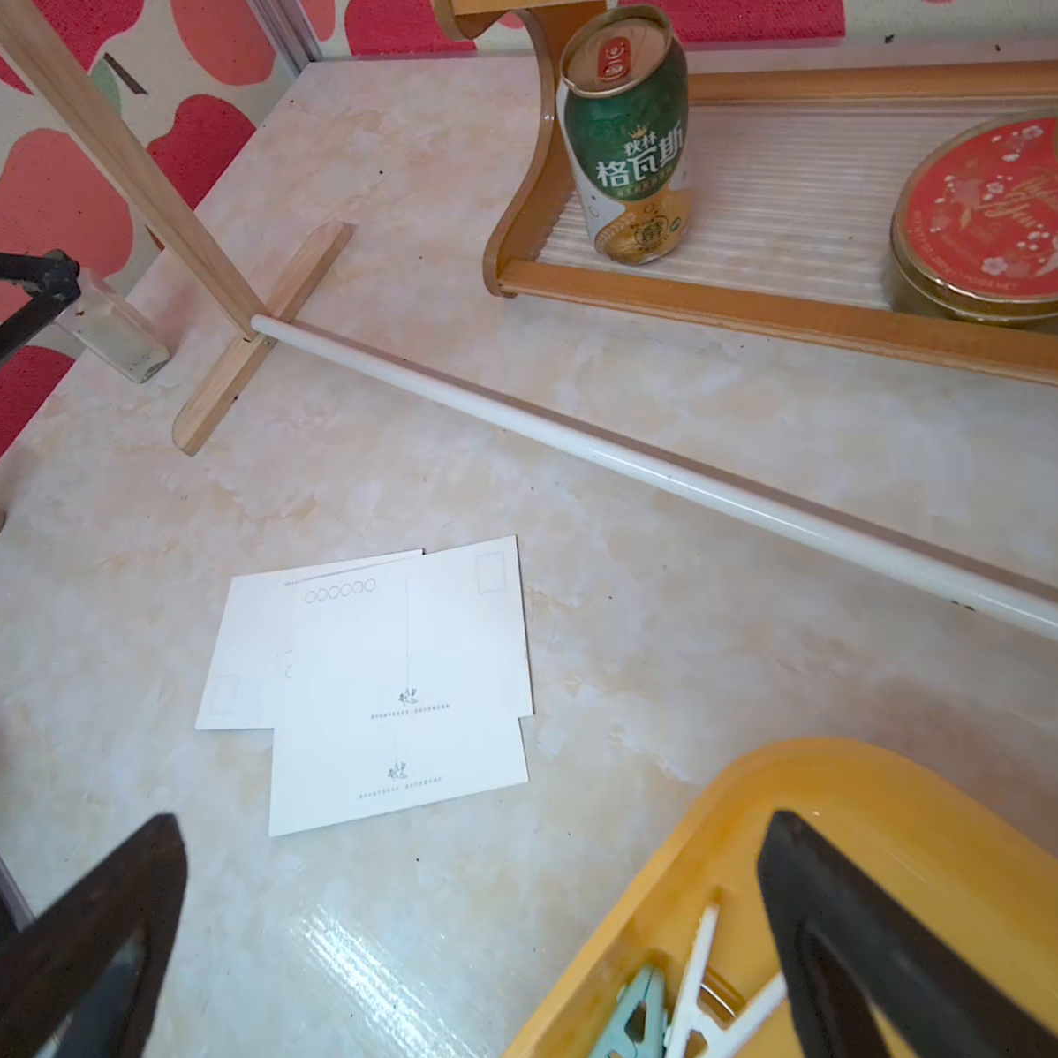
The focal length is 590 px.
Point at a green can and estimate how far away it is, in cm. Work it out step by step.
Position in the image: (623, 101)
Edge pixels: (564, 136), (685, 133)
Apparent size = sqrt((685 - 564)^2 + (136 - 133)^2) = 121 px
Actual size: about 6.1 cm
Depth = focal length * actual size / apparent size = 590 * 6.1 / 121 = 29.7 cm
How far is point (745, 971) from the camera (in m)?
0.22
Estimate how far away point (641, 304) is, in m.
0.35
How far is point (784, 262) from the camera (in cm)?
35.1
